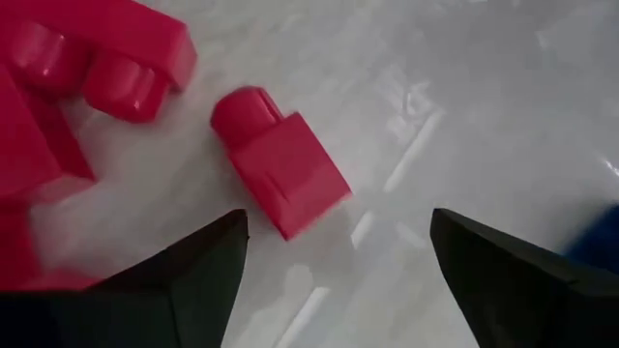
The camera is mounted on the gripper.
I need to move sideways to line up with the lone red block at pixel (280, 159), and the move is 0.8 inches left.
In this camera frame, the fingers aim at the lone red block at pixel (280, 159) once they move up.
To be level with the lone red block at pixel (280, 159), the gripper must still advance 0.5 inches.
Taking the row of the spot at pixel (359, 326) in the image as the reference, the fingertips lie above it.
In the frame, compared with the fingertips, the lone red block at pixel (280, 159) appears higher.
